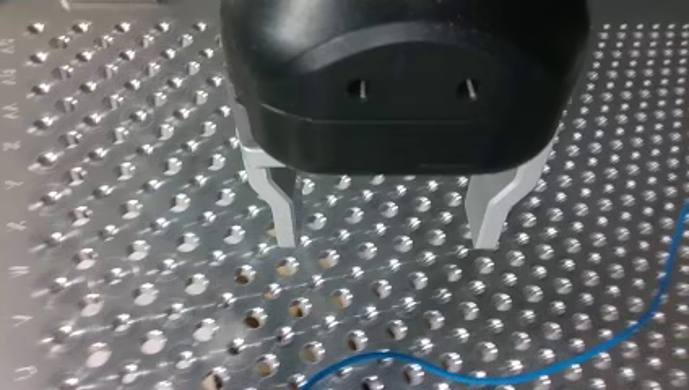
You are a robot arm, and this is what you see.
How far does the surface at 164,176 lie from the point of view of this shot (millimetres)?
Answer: Somewhere near 229 millimetres.
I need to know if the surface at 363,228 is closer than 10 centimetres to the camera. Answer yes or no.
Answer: No.
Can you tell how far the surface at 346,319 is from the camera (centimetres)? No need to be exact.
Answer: Roughly 22 centimetres.
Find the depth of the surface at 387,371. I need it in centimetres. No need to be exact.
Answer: Roughly 21 centimetres.
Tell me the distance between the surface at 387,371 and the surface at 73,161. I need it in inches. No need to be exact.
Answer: I get 7 inches.
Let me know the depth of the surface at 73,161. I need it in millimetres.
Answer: 220 millimetres.
